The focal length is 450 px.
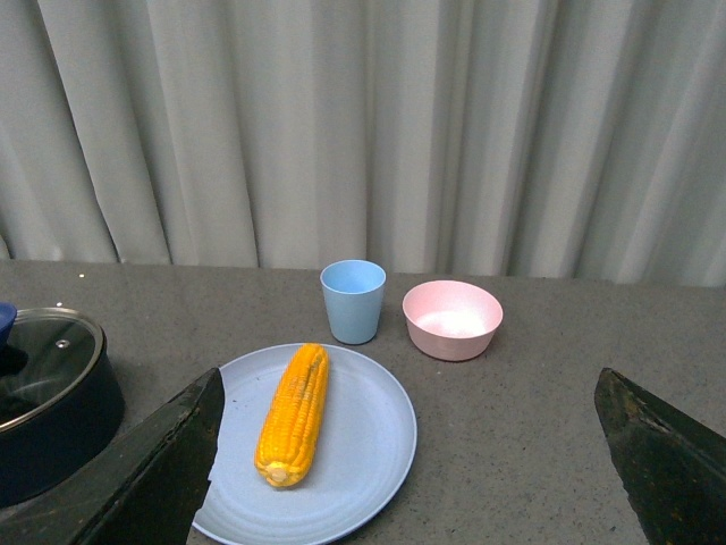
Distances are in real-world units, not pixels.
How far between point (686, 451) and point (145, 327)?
0.618 metres

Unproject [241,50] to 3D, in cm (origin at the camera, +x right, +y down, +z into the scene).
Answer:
(-15.7, -29.1, 57.4)

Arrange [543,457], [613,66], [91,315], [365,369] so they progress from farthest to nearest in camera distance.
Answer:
[91,315]
[613,66]
[365,369]
[543,457]

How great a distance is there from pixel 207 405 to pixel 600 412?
84 mm

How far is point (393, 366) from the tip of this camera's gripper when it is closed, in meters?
0.435

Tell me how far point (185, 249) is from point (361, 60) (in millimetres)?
396

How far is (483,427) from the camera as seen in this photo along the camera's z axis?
44.8cm

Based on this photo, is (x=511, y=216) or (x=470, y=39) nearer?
(x=470, y=39)

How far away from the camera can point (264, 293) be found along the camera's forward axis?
0.664m

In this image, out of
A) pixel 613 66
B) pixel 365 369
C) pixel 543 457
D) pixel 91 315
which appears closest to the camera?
pixel 543 457

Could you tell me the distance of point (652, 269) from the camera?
700 millimetres

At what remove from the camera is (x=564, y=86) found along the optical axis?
59.7 centimetres

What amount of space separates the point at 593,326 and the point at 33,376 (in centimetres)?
66.3

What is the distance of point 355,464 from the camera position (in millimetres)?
404

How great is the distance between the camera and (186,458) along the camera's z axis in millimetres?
82

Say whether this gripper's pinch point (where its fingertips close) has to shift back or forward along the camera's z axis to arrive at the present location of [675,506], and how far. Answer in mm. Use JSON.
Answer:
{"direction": "back", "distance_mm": 23}

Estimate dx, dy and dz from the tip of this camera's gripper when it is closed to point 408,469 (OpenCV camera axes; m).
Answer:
(0.030, 0.136, 0.272)

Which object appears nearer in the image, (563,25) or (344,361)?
(344,361)

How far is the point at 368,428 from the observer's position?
0.438m

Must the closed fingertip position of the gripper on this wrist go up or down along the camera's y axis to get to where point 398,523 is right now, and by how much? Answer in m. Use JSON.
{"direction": "down", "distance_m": 0.176}

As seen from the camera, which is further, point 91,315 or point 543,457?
point 91,315

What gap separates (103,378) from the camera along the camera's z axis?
1.359 ft

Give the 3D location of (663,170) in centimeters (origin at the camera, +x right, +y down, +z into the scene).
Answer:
(40.7, -14.5, 60.8)

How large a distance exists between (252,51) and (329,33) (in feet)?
0.342

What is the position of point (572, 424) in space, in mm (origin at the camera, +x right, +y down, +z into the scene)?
(210, 147, 451)

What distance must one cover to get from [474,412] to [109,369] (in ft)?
1.199

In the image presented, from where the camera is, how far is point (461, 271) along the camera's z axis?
748mm
